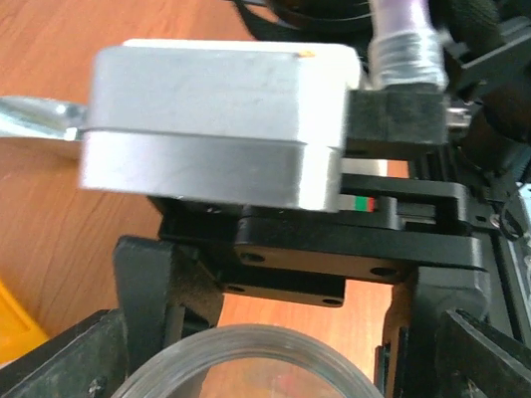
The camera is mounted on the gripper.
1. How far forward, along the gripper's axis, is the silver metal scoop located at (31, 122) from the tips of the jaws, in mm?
The silver metal scoop located at (31, 122) is 274 mm ahead.
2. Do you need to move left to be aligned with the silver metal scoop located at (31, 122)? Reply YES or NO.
YES
